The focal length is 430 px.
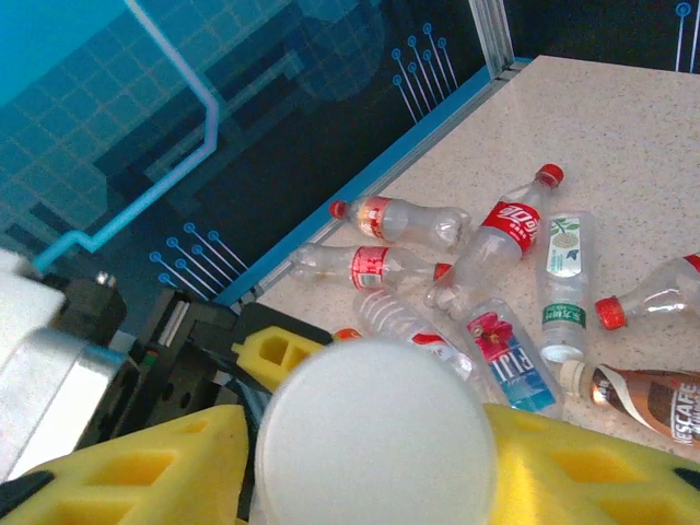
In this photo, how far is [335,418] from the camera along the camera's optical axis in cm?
6.9

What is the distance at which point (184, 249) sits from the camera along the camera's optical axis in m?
0.720

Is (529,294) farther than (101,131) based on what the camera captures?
No

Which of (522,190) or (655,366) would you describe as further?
(522,190)

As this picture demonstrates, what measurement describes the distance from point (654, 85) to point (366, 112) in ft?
1.428

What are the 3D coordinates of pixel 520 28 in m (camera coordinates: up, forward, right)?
(0.431, 0.767, 0.305)

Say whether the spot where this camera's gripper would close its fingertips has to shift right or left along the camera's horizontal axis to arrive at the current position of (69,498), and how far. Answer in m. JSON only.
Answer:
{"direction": "left", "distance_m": 0.040}

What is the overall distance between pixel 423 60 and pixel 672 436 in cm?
68.6

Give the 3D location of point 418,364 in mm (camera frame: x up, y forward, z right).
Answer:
(-17, 74, 11)

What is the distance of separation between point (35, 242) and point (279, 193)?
371 millimetres

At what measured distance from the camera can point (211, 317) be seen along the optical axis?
171 mm

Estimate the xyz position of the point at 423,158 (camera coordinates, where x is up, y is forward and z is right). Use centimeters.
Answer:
(18.8, 74.1, 12.5)

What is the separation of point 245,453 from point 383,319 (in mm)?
417

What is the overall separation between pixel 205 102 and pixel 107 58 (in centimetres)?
13.1

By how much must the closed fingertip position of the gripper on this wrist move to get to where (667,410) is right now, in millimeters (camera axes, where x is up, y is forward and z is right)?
(-75, 231, 240)

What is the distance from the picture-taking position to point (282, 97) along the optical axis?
0.682m

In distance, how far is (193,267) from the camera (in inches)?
29.23

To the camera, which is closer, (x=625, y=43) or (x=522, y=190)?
(x=522, y=190)

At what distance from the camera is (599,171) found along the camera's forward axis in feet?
1.811

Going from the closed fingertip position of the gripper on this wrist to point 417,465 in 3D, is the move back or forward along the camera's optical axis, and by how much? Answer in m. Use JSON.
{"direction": "back", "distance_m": 0.027}

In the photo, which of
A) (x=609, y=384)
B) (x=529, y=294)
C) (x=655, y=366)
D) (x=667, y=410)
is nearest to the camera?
(x=667, y=410)

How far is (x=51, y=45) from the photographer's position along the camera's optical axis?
1.695 ft

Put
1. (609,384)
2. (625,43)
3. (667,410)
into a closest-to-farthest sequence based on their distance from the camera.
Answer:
(667,410) → (609,384) → (625,43)

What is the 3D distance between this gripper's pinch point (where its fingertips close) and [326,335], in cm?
8.3

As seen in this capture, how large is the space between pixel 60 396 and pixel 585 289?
435 millimetres

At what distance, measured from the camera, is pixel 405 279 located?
0.573m

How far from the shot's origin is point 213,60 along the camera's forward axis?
1.999 ft
